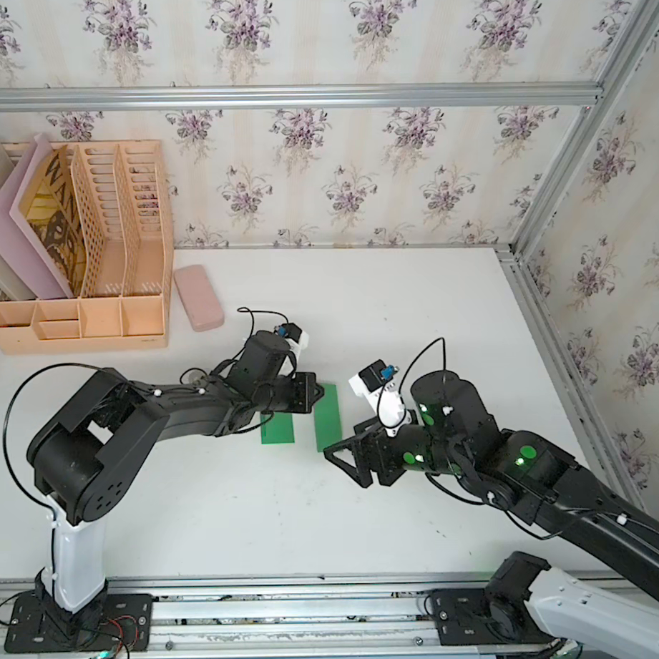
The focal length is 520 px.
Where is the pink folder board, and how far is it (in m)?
(4, 214), 0.869 m
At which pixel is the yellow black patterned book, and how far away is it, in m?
(51, 207), 1.000 m
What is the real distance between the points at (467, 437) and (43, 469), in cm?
44.6
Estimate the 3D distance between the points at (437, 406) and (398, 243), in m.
0.749
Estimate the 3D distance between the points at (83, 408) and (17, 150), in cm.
72.1
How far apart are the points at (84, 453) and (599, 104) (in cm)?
106.3
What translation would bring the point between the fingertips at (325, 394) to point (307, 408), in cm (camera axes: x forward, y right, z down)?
-10.4, -4.2, 0.3
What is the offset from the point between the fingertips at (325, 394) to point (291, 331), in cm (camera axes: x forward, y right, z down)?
-4.5, -6.3, -11.4
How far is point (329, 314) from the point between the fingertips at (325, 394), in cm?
22.4
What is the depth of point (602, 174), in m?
1.012
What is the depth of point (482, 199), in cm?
118.9
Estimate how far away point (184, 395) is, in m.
0.619
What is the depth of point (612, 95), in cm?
95.9
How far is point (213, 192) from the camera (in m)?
1.166
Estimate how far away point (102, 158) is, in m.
1.081
